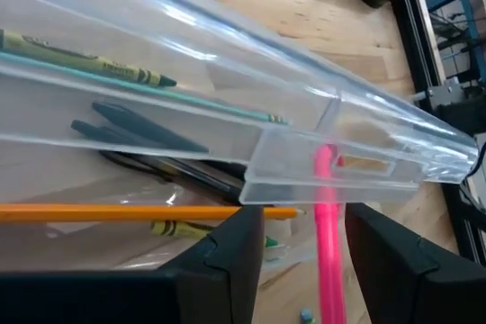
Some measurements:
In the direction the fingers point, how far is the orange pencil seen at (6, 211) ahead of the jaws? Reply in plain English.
Depth-wise, along the approach, the orange pencil seen at (6, 211) lies in front of the fingers by 0.008 m.
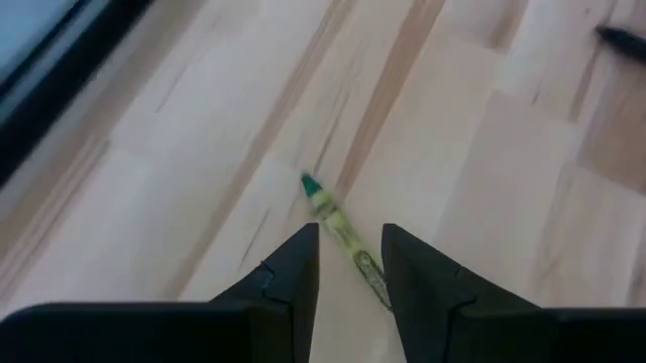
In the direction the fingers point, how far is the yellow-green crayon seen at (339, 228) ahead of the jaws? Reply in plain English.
Depth-wise, along the approach, the yellow-green crayon seen at (339, 228) lies in front of the fingers by 0.033 m.
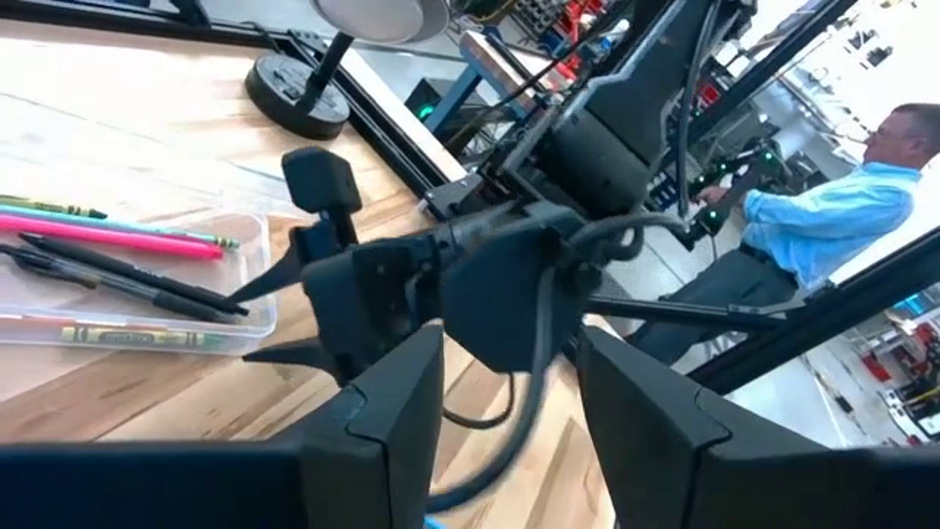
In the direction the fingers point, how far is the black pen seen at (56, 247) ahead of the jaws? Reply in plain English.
Depth-wise, along the approach, the black pen seen at (56, 247) lies in front of the fingers by 0.196 m.
